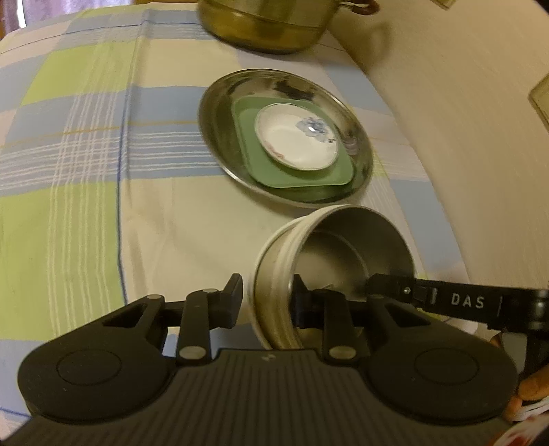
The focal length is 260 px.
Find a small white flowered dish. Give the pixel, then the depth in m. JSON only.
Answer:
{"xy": [294, 140], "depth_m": 0.302}

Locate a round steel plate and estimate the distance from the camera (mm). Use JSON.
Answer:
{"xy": [219, 102], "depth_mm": 265}

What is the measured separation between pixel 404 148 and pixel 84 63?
1.811 ft

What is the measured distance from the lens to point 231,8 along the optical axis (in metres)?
0.297

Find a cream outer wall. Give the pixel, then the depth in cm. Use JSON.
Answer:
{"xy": [272, 280], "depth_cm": 12.6}

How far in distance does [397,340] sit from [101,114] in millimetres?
335

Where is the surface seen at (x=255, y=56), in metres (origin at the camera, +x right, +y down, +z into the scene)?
(-0.022, -0.275, 0.373)

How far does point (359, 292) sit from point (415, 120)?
0.388 meters

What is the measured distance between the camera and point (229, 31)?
33.7cm

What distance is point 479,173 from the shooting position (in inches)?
11.82

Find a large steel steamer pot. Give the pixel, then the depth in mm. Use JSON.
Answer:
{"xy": [264, 27], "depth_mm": 324}

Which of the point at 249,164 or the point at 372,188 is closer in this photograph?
the point at 249,164

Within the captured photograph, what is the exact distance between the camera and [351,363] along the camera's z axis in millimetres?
56

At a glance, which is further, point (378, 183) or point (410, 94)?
point (410, 94)

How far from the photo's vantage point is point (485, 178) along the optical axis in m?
0.292

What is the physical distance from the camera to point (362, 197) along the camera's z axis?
30.7 cm

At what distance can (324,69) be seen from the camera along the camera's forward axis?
42.3 centimetres

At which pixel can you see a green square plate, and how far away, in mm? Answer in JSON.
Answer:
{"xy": [250, 154], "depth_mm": 274}

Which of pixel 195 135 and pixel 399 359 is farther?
pixel 195 135

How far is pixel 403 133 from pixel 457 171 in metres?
0.129

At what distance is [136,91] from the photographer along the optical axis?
0.268 meters

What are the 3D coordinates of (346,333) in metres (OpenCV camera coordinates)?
(0.023, 0.035, 0.069)
